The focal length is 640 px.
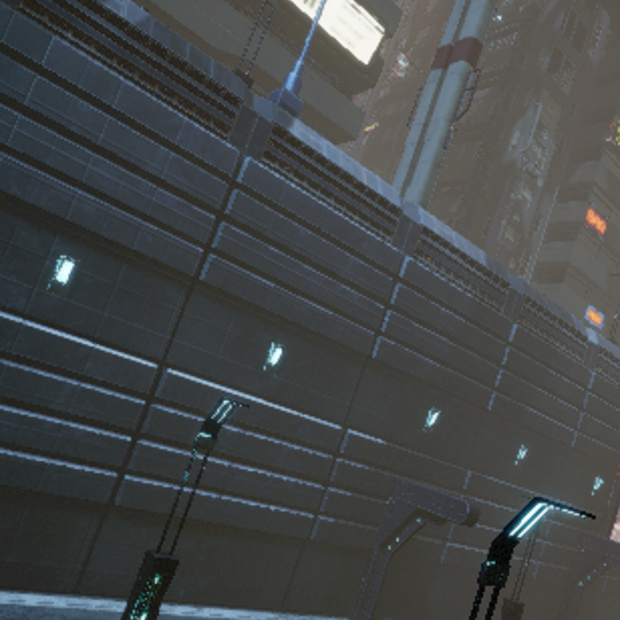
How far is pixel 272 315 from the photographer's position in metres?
18.9

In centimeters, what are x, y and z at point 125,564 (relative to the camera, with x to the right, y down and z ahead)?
(-455, 658, 1711)

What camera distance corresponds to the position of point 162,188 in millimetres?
17471

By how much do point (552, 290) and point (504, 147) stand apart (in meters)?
9.68

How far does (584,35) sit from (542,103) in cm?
673

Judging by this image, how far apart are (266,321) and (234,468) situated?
421 cm

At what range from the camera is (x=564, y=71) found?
42005mm

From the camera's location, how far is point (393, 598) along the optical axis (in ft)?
71.1

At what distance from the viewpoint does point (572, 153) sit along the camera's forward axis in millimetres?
44751

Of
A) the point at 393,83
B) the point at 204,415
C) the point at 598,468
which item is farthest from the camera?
the point at 393,83

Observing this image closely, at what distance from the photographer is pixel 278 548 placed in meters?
19.3

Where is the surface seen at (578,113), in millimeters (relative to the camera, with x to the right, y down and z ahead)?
(19360, -14022, 45057)

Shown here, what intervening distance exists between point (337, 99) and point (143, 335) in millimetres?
20373

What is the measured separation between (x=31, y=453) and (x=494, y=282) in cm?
1617

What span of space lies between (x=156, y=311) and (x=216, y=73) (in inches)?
257

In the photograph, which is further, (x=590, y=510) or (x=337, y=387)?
(x=590, y=510)

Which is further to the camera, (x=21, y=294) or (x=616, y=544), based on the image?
(x=616, y=544)

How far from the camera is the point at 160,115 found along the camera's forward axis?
56.5ft

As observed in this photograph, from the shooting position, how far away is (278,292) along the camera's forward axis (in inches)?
745

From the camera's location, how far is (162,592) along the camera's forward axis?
491 inches

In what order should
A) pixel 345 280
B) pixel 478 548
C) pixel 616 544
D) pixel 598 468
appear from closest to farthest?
1. pixel 345 280
2. pixel 478 548
3. pixel 616 544
4. pixel 598 468

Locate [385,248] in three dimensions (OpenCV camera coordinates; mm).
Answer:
(2531, -1889, 20792)

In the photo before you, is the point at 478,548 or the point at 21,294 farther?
the point at 478,548
